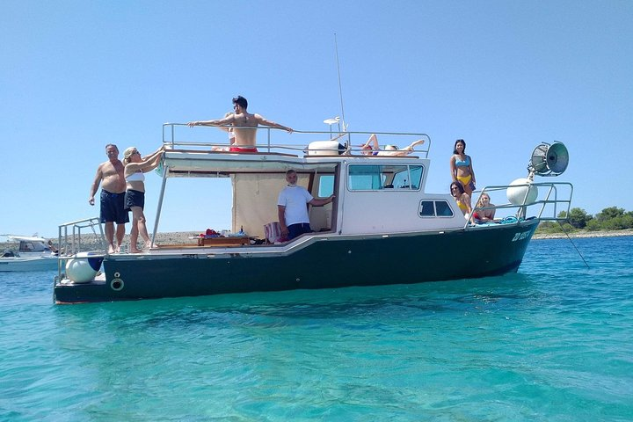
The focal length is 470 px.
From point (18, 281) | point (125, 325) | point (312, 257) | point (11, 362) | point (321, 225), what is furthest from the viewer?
point (18, 281)

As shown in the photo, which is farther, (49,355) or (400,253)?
(400,253)

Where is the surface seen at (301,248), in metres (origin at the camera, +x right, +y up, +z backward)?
(-0.27, -0.70, -8.82)

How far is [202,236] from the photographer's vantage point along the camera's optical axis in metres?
9.77

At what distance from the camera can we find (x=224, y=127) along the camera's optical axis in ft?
29.5

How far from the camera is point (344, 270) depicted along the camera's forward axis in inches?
359

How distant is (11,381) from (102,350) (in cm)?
109

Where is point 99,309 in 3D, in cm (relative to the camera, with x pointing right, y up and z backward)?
(-388, -176, -838)

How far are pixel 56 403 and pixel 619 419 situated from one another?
449 centimetres

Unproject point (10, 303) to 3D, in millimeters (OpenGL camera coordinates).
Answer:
(-7779, -2355, -11883)

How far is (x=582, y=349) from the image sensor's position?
4996mm

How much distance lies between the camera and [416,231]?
30.7ft

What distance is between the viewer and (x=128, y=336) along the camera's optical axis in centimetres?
638

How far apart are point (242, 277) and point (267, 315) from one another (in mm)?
1735

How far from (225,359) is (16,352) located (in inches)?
116

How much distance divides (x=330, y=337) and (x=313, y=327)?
60 cm

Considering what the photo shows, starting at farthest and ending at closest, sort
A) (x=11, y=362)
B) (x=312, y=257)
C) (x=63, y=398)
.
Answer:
(x=312, y=257)
(x=11, y=362)
(x=63, y=398)

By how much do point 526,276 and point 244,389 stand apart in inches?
373

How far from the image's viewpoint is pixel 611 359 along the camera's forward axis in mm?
4633

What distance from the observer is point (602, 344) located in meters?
5.18

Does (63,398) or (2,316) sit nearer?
(63,398)

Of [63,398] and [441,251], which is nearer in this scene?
[63,398]

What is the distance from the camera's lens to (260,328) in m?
6.46
